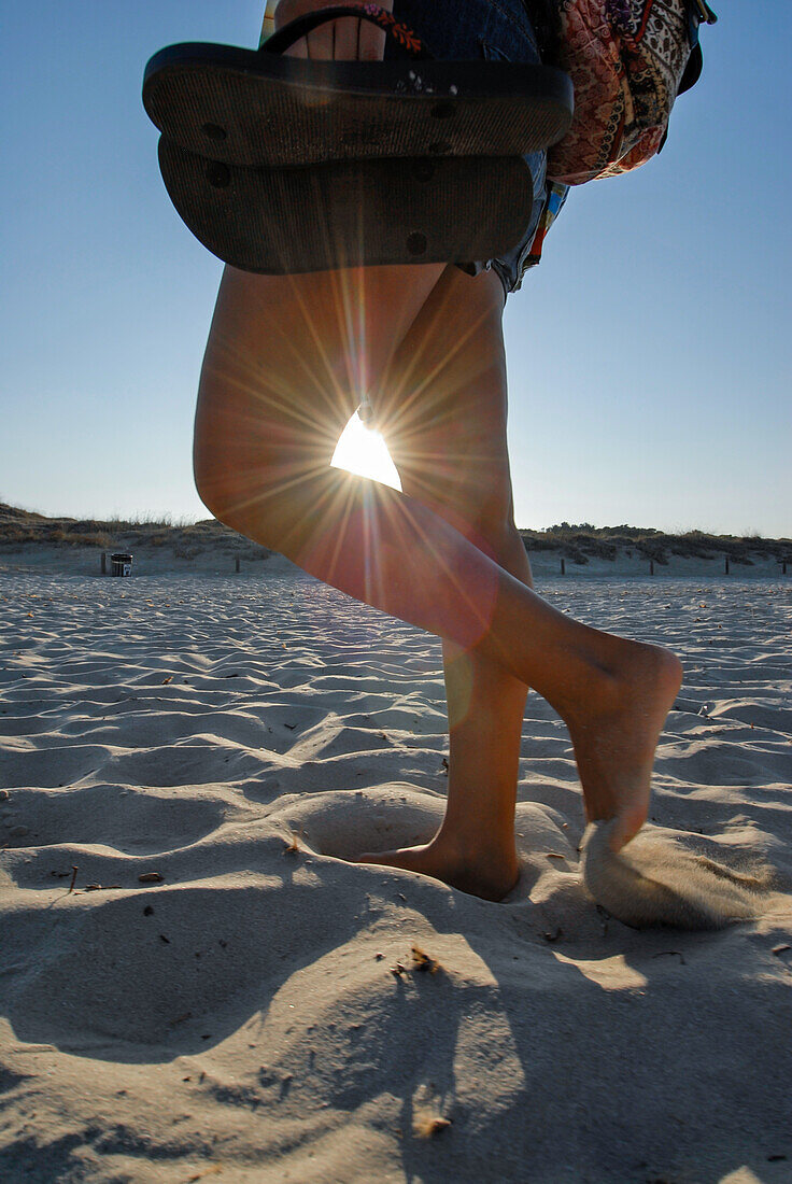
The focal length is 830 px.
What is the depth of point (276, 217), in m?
0.56
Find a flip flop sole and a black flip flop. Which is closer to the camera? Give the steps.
Flip flop sole: pixel (350, 108), depth ≈ 50.0 cm
Black flip flop: pixel (348, 211), depth ≈ 55.7 cm
Depths: 50.0 < 55.7
Answer: flip flop sole
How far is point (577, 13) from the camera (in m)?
0.63
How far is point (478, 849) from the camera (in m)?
0.72
